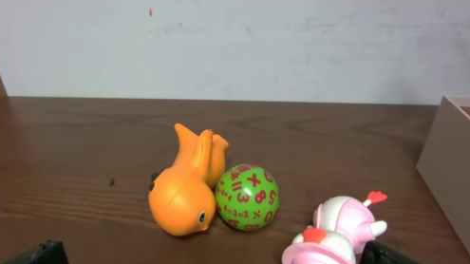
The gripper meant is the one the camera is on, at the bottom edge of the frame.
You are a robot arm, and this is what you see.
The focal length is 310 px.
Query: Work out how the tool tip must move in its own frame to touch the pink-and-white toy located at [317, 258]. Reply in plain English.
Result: Measured from the fingertips in the gripper frame, the pink-and-white toy located at [317, 258] lies 8.8 cm right, 11.5 cm down and 11.1 cm forward.
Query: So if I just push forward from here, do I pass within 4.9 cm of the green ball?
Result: nope
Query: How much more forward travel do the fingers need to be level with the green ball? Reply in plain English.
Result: The green ball lies ahead of the gripper tips, along the gripper axis, by 17.8 cm.
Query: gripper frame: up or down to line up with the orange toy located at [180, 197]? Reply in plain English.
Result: To aim directly at the orange toy located at [180, 197], the end effector must shift, in its own frame, down.
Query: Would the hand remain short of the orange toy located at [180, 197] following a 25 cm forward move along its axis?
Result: nope
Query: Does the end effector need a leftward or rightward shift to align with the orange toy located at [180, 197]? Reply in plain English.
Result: Measured against the claw, the orange toy located at [180, 197] lies left.
